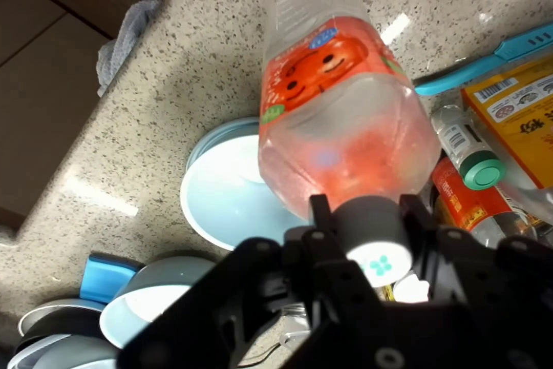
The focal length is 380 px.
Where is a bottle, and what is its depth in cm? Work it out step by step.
Pixel: (479, 167)
Edge pixels: (450, 158), (479, 137)
Apparent size = sqrt((479 - 450)^2 + (158 - 137)^2) = 36 px
Physical size: about 3.6 cm
Distance = focal length * physical size / apparent size = 380 * 3.6 / 36 = 38.0 cm
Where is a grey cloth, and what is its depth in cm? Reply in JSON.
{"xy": [115, 50], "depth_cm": 46.9}
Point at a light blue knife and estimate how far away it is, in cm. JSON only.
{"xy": [518, 46], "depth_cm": 41.2}
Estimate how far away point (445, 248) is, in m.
0.120
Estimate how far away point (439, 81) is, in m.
0.429
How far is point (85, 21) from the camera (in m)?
1.096
